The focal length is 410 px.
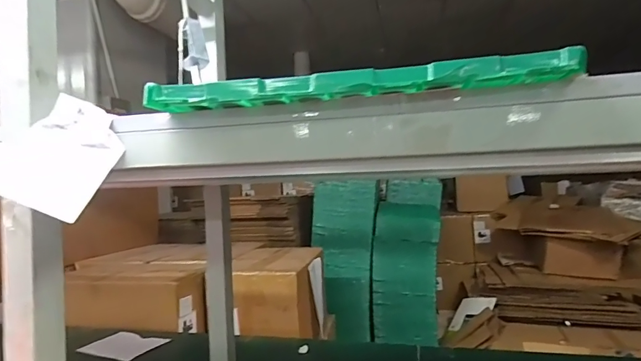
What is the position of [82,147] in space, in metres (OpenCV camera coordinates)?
(-0.261, -0.037, 0.450)

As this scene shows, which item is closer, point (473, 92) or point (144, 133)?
point (473, 92)

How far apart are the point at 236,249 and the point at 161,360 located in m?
1.54

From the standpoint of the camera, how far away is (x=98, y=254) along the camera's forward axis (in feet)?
6.71

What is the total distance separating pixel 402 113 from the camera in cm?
39.2

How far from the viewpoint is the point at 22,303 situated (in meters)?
0.44

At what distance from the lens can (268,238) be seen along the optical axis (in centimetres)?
264.2

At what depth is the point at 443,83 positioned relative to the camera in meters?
0.35

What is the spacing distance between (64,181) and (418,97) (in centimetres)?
36.5

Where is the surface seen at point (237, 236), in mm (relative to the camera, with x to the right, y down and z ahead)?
(-531, 360, 2631)

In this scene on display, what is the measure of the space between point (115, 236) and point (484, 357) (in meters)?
1.85

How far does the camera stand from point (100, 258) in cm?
203.8

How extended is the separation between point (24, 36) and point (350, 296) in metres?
2.38

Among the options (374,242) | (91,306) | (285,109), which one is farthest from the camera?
(374,242)

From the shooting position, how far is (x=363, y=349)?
1082 millimetres

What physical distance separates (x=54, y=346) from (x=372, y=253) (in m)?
2.27

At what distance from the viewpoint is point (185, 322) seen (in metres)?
1.46

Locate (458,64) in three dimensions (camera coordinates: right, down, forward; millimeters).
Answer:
(116, -98, 346)

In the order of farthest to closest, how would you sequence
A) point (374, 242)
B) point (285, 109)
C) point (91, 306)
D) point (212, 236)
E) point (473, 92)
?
point (374, 242) → point (91, 306) → point (212, 236) → point (285, 109) → point (473, 92)

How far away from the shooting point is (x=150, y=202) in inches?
93.85

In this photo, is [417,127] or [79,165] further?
[79,165]

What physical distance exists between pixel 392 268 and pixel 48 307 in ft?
7.46

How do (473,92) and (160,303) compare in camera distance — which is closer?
(473,92)
